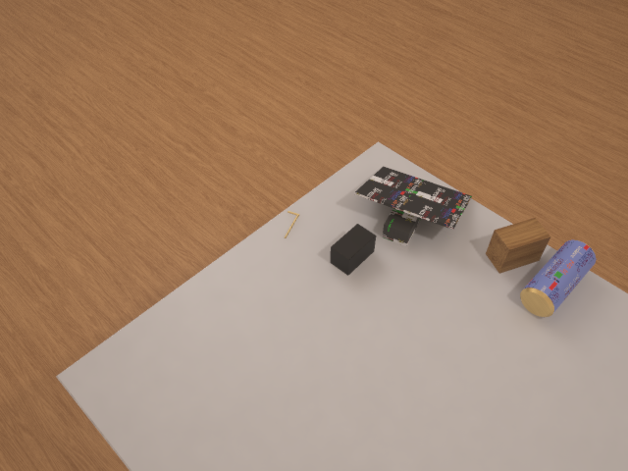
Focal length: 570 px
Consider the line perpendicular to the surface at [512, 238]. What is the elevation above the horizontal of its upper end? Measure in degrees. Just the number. 90
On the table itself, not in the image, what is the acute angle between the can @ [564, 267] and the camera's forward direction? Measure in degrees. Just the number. 45
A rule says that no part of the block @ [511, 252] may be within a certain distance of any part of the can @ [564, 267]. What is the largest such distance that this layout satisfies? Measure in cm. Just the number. 1.5
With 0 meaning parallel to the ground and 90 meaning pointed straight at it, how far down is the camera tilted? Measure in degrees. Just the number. 50
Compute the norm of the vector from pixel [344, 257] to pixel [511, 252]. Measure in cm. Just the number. 25.1
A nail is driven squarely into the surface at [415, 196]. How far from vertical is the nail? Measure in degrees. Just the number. 22
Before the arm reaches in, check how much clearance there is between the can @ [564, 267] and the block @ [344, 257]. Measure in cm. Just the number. 22.9
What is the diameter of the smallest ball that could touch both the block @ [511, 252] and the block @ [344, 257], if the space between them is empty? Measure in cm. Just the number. 17.9
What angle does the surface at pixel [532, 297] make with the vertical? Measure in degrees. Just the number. 1
